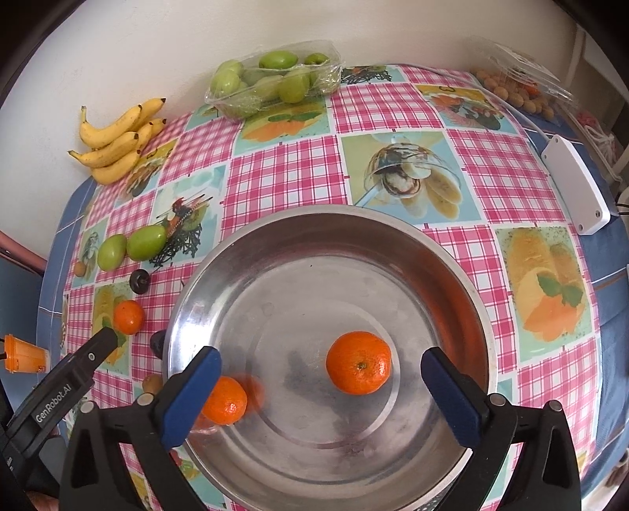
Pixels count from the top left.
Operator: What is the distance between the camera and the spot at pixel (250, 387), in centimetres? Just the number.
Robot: 16.8
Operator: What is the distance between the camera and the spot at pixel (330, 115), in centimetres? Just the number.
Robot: 23.7
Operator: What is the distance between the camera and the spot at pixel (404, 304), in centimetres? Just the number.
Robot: 16.5
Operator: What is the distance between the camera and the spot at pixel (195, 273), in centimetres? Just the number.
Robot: 16.9
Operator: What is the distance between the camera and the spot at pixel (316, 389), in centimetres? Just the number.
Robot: 16.0
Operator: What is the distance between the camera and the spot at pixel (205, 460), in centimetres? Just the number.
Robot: 12.6
